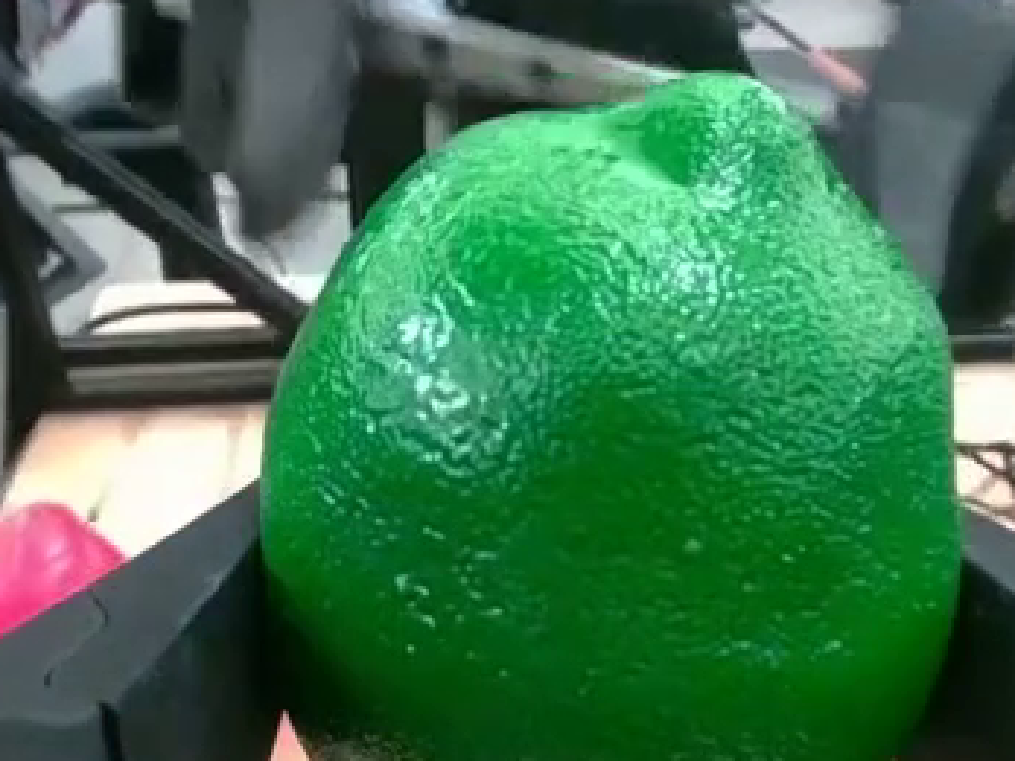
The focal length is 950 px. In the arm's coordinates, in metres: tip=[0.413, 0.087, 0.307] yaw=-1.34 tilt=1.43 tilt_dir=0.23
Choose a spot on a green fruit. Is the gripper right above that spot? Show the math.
Green fruit: pixel (611, 465)
Where the gripper would land: (562, 515)
Gap right in the picture ≈ 0.002 m
Gap up in the picture ≈ -0.028 m (measured in the arm's xy plane; from this camera angle, the point appears above the landing spot)
Picture right, in the arm's axes = (cos(yaw), sin(yaw)) = (cos(-1.34), sin(-1.34)) = (0.229, -0.973)
Picture up, in the arm's axes = (-sin(yaw), cos(yaw)) = (0.973, 0.229)
Move = gap right · picture right + gap up · picture up = 0.002 · (0.229, -0.973) + (-0.028) · (0.973, 0.229) = (-0.027, -0.008) m
New position = tip + move = (0.413, 0.087) + (-0.027, -0.008) = (0.386, 0.079) m
Distance to move = √((-0.027)² + (-0.008)²) = 0.028 m
Lined up (within 0.02 m)? 0.028 ≥ 0.02, so no
